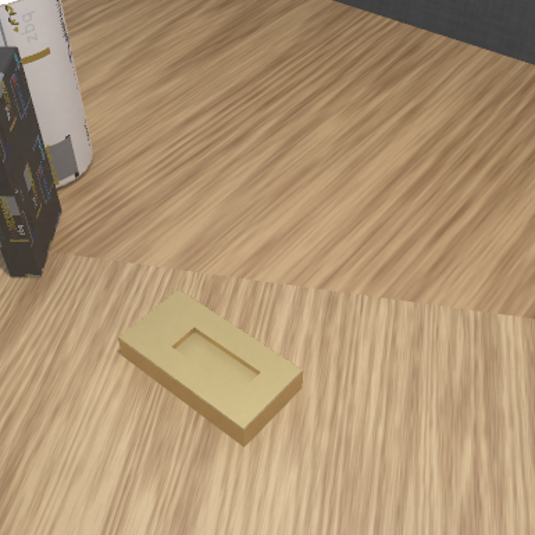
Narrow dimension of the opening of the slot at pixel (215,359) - 0.016 m
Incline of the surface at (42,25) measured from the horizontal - 90°
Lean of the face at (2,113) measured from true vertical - 0°
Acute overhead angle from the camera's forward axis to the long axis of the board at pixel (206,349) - 51°
